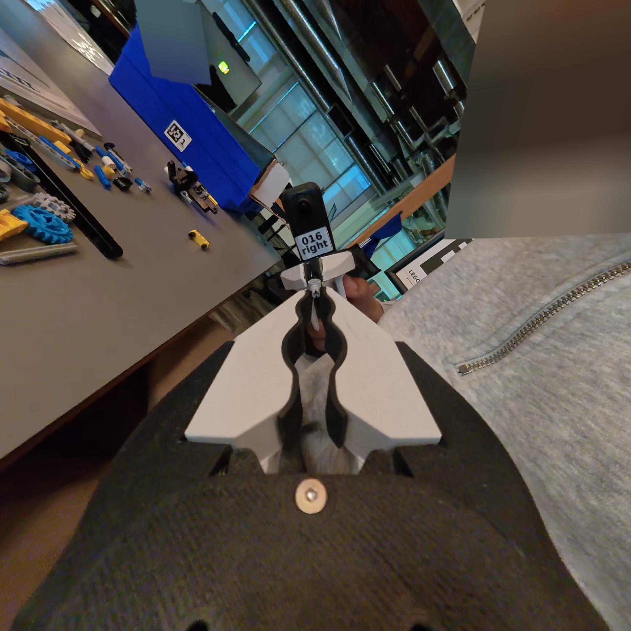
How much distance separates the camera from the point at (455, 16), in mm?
1943 millimetres.

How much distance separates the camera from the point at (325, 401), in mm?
222 millimetres.

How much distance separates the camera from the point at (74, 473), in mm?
128 millimetres.

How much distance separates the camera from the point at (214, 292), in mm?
248 millimetres.

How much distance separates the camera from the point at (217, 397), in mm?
74 millimetres.

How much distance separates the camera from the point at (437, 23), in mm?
2101 millimetres.

